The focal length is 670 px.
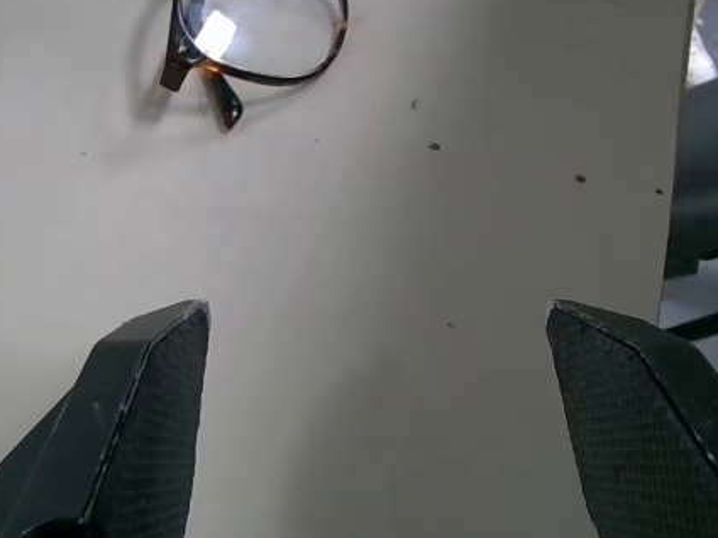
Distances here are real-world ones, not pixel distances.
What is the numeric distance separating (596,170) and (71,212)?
0.428 ft

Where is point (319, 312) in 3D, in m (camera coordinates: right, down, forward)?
(-0.009, 0.010, 0.150)

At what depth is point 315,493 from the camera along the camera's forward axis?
0.132 metres

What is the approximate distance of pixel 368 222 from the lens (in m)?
0.161

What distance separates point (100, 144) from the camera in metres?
0.167

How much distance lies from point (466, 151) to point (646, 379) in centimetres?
10.4

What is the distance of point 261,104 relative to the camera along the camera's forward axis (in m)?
0.175

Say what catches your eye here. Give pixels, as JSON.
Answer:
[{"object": "glasses", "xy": [256, 7]}]

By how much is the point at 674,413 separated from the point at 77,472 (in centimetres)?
6.0

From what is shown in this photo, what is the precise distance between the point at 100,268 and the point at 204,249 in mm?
24

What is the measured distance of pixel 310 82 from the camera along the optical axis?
17.8 cm

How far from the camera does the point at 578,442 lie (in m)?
0.096

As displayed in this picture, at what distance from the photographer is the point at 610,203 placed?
16.7 cm

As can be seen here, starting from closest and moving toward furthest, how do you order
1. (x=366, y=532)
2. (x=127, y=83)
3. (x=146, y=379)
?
(x=146, y=379) < (x=366, y=532) < (x=127, y=83)

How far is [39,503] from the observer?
0.059 m

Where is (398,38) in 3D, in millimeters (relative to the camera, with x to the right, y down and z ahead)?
(11, -64, 186)

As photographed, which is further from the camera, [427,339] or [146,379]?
[427,339]

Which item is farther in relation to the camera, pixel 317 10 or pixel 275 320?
pixel 317 10
